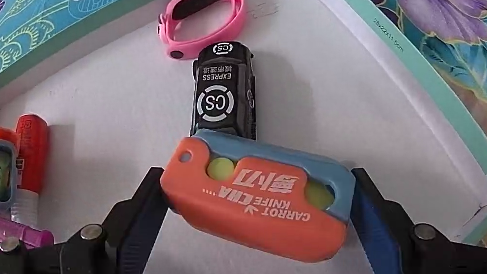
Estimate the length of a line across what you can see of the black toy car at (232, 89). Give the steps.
Physical size ≈ 3.0 cm
Endpoints: (196, 88), (254, 91)
Size in the image = sqrt((254 - 196)^2 + (91 - 88)^2) = 58 px
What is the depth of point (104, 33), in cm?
20.2
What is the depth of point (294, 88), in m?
0.17
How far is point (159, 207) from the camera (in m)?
0.10
